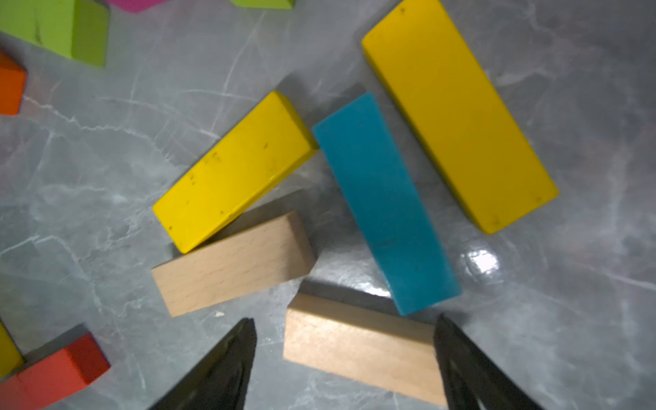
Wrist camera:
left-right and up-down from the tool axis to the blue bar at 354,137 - 0.7 centimetres right, then 6.7 centimetres up
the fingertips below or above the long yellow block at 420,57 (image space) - below
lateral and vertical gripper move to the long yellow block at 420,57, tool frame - 3.2 centimetres right, then 9.5 centimetres up
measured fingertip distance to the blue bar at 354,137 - 7.6 centimetres
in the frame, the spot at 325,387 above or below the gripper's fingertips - below
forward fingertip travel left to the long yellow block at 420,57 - 4.0 centimetres
